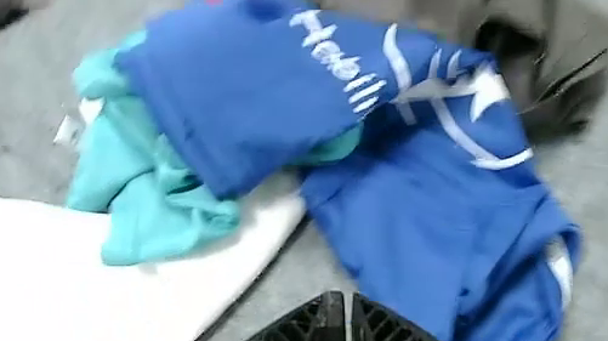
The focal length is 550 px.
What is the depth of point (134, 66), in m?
0.29
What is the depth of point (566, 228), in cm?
30.2
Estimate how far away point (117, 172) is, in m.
0.30
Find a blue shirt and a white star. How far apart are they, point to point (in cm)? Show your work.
Blue shirt: pixel (414, 199), depth ≈ 31.3 cm
White star: pixel (488, 90), depth ≈ 32.5 cm
Offset in the image plane ≈ 7.9 cm
Depth offset = 32.5 - 31.3 = 1.2 cm
Total distance = √(offset in the image plane² + depth offset²) = √(7.9² + 1.2²) = 8.0 cm
